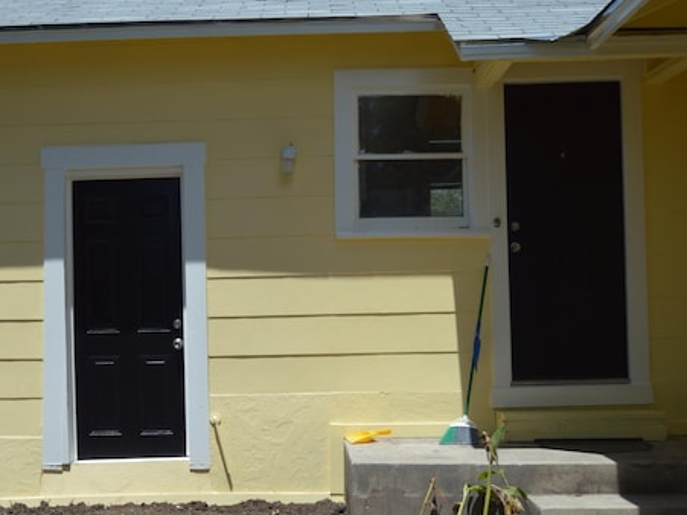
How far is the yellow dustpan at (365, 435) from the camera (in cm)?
576.6
